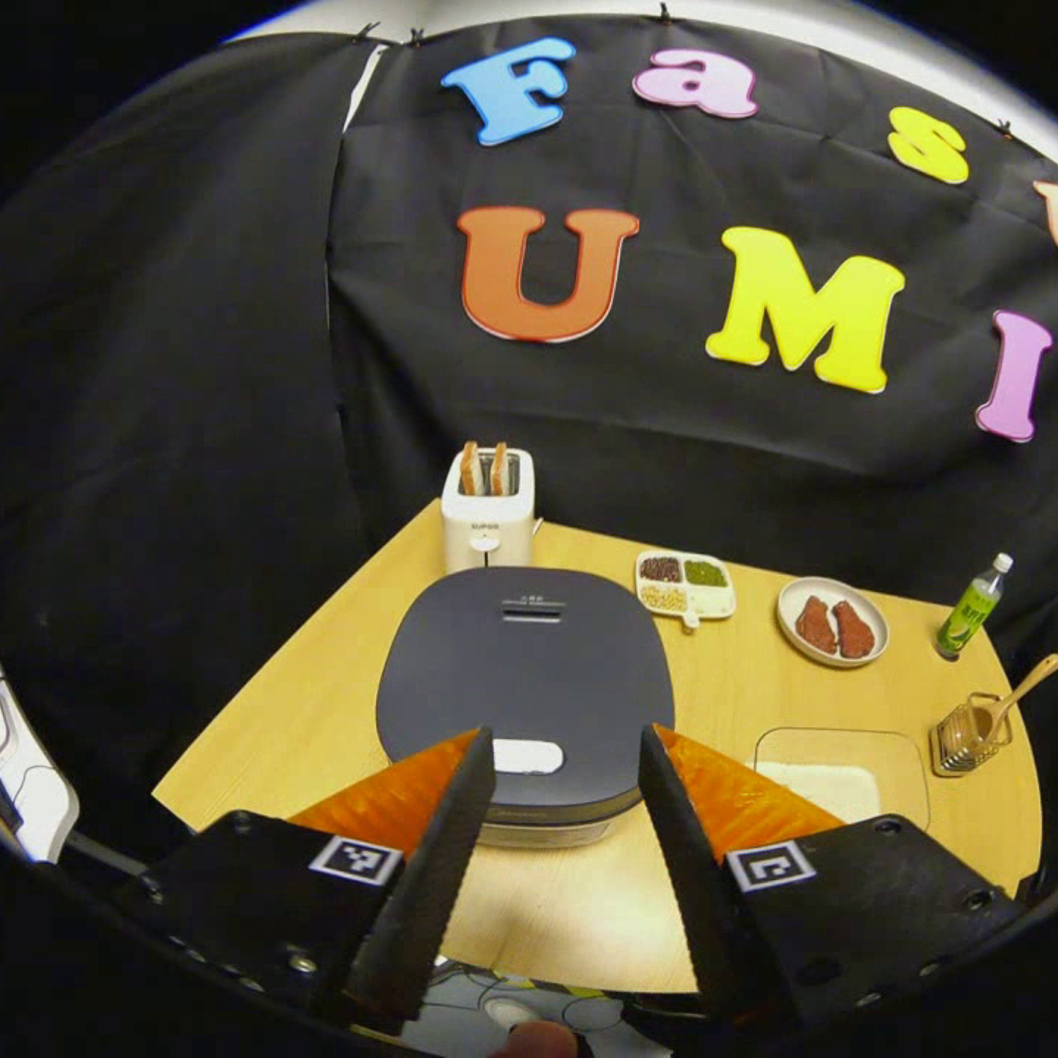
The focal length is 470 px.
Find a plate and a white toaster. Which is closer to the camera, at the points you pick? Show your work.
Plate: at (810, 585), depth ~ 70.4 cm
White toaster: at (484, 519), depth ~ 55.4 cm
Compare the depths: 55.4 < 70.4
Closer: white toaster
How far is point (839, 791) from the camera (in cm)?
36.3
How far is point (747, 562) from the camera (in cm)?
89.0
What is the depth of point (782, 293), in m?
0.630
